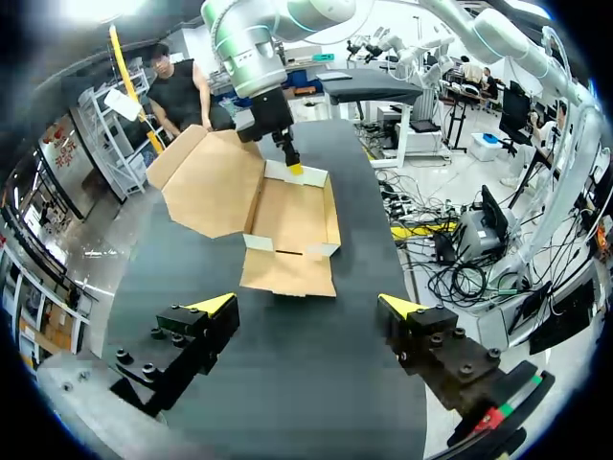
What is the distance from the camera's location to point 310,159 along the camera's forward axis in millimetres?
537

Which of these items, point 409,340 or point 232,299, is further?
point 232,299

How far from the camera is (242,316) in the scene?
0.942ft

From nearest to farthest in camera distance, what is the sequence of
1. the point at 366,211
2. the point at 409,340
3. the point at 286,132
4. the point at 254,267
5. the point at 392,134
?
the point at 409,340
the point at 254,267
the point at 286,132
the point at 366,211
the point at 392,134

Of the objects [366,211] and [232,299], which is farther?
[366,211]

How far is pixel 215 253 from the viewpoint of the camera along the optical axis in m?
0.377

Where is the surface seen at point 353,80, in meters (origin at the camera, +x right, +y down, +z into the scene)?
(0.358, -1.135, 1.260)

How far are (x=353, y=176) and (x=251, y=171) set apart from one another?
9.44 inches

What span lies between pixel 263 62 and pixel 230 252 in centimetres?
35.1

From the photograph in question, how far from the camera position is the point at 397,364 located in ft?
0.682

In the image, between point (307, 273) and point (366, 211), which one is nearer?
point (307, 273)

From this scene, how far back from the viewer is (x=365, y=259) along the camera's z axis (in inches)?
12.76

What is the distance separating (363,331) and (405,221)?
1.156 metres

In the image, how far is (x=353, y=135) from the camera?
1.986 ft

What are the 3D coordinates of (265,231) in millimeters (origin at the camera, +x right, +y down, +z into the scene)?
(-73, 11, 345)

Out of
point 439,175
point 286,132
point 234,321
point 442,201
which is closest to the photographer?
point 234,321

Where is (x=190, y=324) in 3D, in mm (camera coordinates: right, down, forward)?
(-46, 39, 63)

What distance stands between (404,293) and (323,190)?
270mm

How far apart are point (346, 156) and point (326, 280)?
0.359 m

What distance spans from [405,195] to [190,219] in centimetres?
148.8

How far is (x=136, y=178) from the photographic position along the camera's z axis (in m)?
2.097

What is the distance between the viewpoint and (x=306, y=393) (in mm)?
202

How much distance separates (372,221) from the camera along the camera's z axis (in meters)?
0.372
